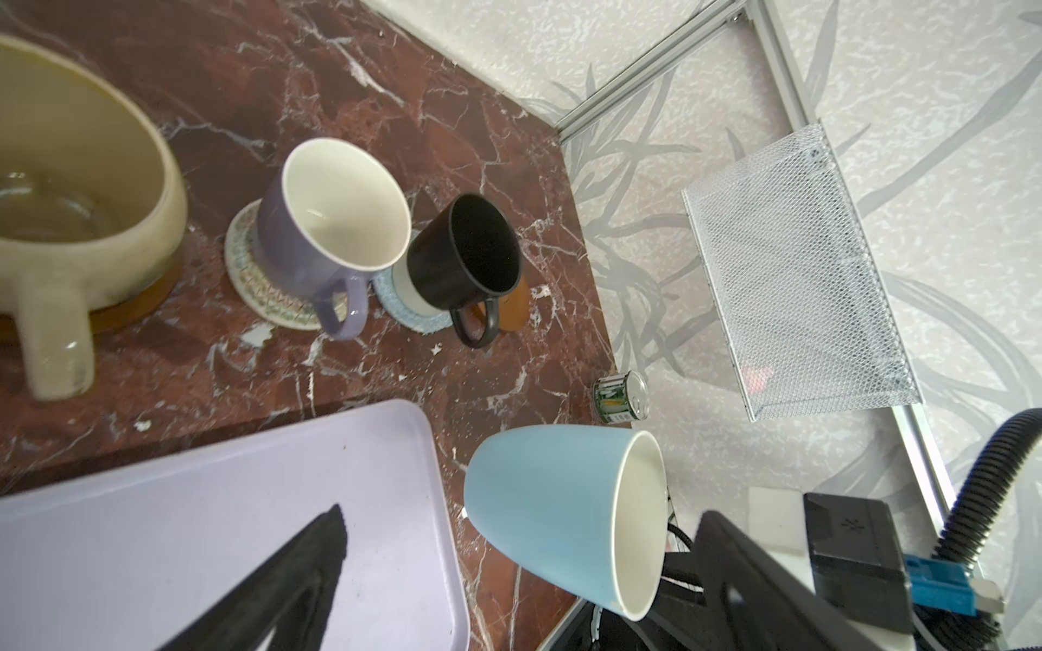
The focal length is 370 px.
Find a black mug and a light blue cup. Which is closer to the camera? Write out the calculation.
Black mug: at (486, 251), depth ≈ 37.1 cm
Light blue cup: at (566, 486), depth ≈ 18.4 cm
Compare the depths: 18.4 < 37.1
Closer: light blue cup
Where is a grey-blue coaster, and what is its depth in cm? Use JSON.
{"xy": [425, 324], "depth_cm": 37.6}
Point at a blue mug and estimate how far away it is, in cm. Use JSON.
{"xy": [316, 261], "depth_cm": 22.9}
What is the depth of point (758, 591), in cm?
7.0
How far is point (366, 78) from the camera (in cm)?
40.5
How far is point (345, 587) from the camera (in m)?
0.265
